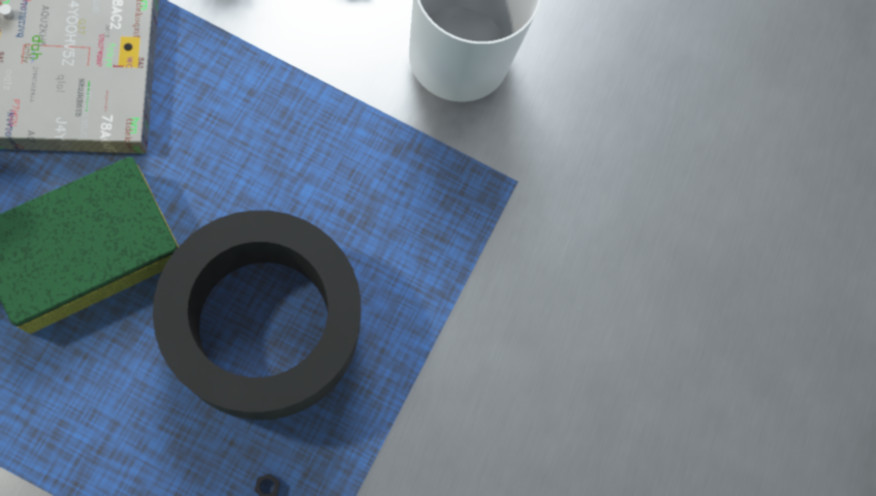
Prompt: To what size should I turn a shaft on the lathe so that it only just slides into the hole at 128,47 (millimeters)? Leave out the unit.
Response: 6

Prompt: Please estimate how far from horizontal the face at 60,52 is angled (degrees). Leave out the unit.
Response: 0

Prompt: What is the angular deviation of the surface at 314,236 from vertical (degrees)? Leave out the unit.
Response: 90

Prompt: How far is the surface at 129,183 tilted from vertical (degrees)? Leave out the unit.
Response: 90

